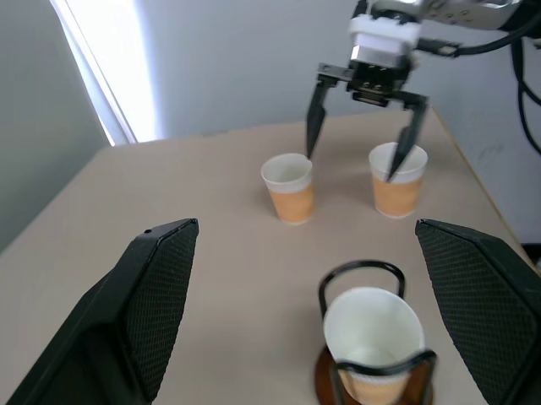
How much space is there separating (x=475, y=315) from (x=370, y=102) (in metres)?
0.271

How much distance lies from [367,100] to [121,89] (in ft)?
2.632

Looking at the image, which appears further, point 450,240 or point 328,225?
point 328,225

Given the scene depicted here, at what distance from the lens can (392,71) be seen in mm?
277

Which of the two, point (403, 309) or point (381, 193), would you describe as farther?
point (381, 193)

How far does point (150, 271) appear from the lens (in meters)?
0.069

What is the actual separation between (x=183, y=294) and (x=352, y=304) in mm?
188

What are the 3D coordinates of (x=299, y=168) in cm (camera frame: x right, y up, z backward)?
(3.8, 4.7, -44.3)

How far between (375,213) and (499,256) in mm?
379

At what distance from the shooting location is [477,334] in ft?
0.244

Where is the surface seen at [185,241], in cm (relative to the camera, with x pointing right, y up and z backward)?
(-2.4, -1.1, -9.2)

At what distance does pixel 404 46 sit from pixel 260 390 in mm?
314

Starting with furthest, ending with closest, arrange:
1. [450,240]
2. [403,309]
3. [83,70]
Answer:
[83,70] > [403,309] > [450,240]

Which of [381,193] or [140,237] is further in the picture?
[381,193]

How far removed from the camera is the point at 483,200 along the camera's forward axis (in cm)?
42.2

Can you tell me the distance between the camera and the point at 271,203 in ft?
1.621

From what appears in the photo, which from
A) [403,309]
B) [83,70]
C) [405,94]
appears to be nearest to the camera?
[403,309]

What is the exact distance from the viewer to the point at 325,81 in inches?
12.31

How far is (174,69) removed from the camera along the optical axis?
33.41 inches

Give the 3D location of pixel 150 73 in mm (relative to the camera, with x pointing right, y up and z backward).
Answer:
(-314, 340, -864)

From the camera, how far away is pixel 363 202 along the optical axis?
459 mm

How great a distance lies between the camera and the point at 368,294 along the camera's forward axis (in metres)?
0.247
